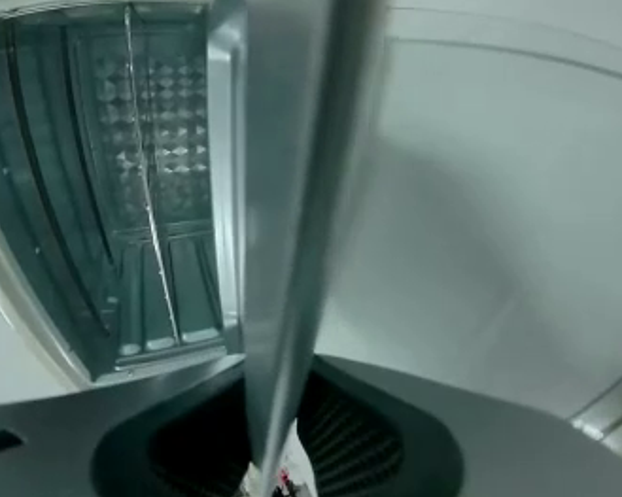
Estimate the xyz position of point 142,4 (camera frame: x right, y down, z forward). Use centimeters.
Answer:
(-8.4, -12.3, 9.8)

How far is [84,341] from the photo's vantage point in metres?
0.23

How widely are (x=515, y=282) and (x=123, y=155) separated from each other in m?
0.43

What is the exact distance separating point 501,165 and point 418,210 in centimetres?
5.1

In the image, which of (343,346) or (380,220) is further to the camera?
(343,346)

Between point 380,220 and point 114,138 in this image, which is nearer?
point 380,220

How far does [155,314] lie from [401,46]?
0.36 m

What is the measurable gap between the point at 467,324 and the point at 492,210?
2.49 inches

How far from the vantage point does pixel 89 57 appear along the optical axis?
232 millimetres

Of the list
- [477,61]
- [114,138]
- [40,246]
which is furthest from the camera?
[114,138]

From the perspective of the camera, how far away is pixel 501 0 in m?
0.08

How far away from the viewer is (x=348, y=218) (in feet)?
0.66

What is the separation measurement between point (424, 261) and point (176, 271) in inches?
13.13

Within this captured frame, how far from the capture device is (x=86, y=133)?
26.7cm

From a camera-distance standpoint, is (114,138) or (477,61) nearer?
(477,61)

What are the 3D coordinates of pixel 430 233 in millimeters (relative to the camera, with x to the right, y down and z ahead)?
(64, -7, 150)

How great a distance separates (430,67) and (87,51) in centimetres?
36.5

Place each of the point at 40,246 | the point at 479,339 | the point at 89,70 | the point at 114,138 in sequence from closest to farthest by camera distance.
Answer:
1. the point at 479,339
2. the point at 40,246
3. the point at 89,70
4. the point at 114,138

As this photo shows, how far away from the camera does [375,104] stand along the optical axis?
150mm

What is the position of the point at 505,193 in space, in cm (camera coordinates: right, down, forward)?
(8.5, -2.2, 11.1)

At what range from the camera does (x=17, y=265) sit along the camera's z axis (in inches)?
5.48

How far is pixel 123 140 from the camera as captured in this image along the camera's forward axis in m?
0.32

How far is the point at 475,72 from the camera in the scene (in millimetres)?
101
